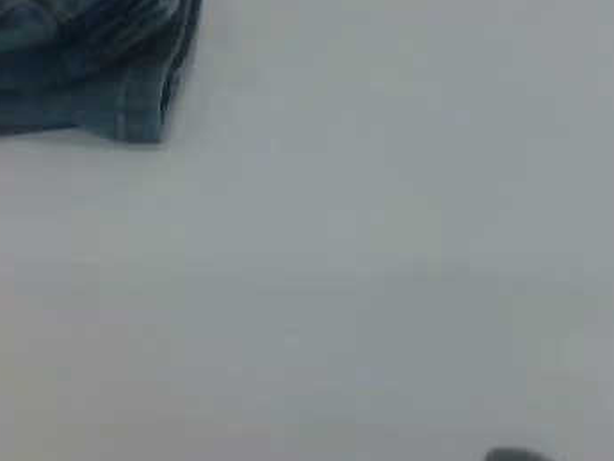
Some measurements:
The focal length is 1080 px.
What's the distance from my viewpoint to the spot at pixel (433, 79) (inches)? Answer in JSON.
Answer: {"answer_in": 20.7}
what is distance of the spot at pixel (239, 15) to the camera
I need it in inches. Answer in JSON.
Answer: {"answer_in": 21.7}
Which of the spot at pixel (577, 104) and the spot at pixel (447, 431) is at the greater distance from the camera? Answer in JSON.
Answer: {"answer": "spot at pixel (577, 104)"}
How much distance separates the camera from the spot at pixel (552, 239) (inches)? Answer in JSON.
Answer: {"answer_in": 18.7}
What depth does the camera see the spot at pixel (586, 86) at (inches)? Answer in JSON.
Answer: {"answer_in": 20.5}
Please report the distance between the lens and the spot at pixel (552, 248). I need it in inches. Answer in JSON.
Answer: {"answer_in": 18.6}
